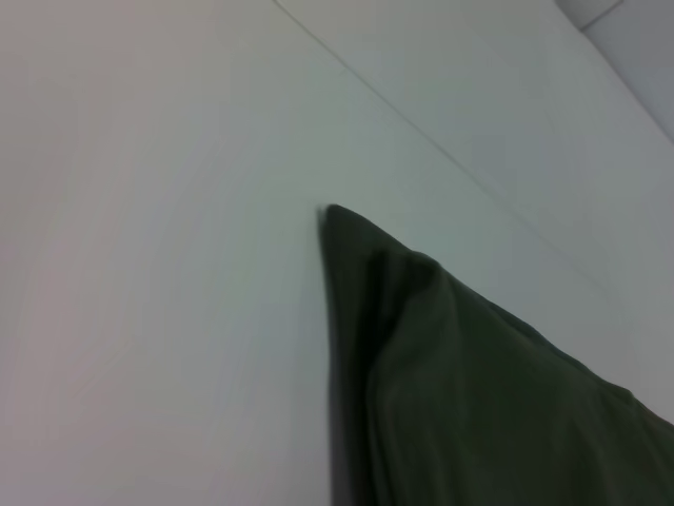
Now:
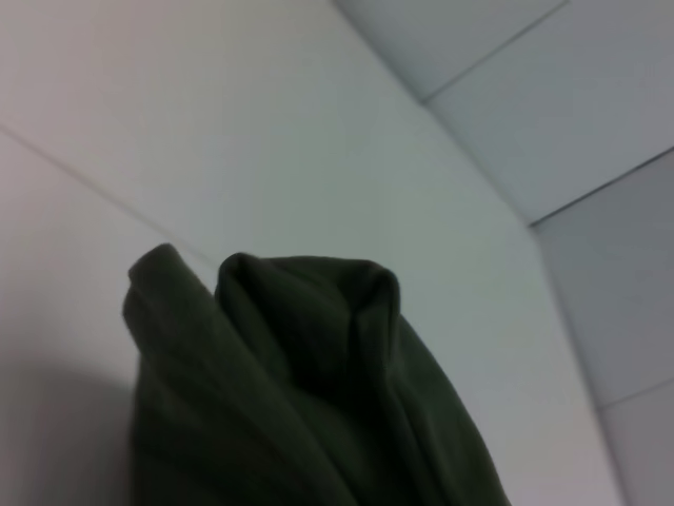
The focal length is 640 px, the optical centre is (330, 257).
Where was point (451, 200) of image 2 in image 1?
[623, 126]
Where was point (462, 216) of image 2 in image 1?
[636, 145]
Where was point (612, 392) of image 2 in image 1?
out of view
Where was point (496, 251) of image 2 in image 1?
[672, 188]
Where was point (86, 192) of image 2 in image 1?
[284, 15]
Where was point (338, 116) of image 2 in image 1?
[508, 16]
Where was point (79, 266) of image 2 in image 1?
[282, 81]
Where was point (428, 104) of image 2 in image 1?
[592, 28]
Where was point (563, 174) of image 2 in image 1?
out of view
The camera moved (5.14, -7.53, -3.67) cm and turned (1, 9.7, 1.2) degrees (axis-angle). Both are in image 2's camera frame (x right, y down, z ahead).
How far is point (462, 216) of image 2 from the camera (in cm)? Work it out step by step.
Match in image 1: (636, 145)
Lens distortion: small
Corrected for the turn = (636, 145) rotated by (-1, -9.7, -1.2) degrees = (509, 158)
Parallax in y = 158 - 216 = -58 px
Pixels from centre = 158 - 257 = -99 px
Depth = (focal length * move down - pixels from centre * move ahead) / parallax = (640 * (-7.53) - (-99) * (-3.67)) / (-58) = (-4819.2 - 363.33) / (-58) = -5182.53 / (-58) = 89.4 cm
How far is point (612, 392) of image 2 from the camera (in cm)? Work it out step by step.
Match in image 1: out of view, so can't triangulate
Estimated depth ≈ 100.7 cm
